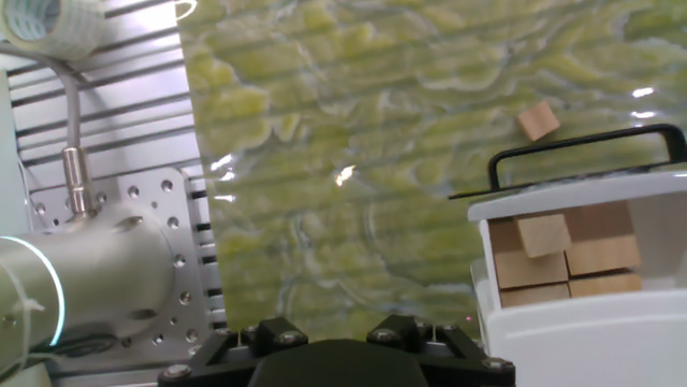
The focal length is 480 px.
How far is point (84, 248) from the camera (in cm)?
49.3
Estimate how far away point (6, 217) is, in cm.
63.5
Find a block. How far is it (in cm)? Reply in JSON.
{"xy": [544, 235], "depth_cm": 33.6}
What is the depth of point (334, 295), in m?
0.559
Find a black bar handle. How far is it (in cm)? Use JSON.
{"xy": [669, 130], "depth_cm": 34.3}
